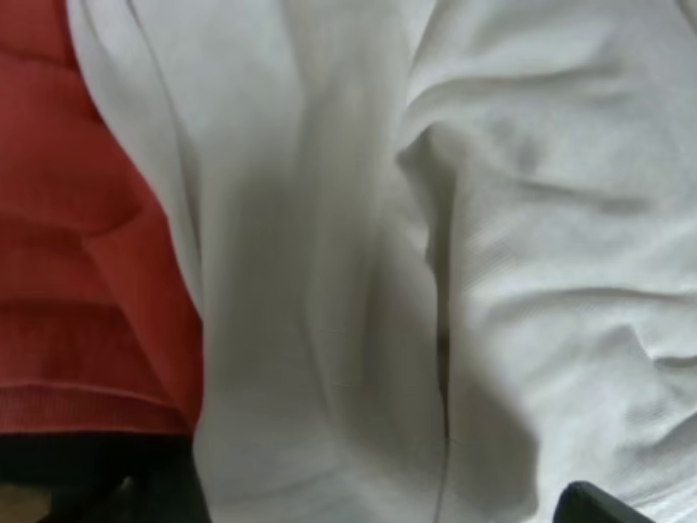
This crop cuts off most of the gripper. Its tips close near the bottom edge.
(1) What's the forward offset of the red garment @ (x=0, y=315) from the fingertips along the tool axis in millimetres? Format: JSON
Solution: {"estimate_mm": 16}
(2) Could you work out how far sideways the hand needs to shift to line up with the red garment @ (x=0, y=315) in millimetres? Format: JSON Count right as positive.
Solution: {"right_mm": -61}
